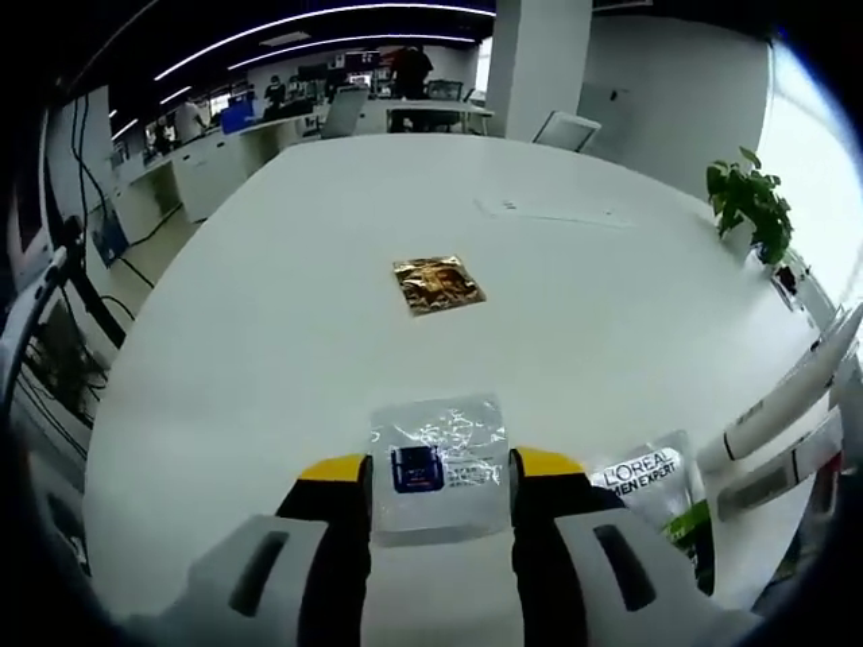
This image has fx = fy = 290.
| more distant of the white table at (297, 310) / the blue label at (418, 469) | the white table |
| direct distance the blue label at (418, 469)–the white table at (297, 310) | 0.17 m |
| estimated depth of the gold sachet at (438, 285) | 0.24 m |
| the gold sachet at (438, 285) breadth | 0.06 m |
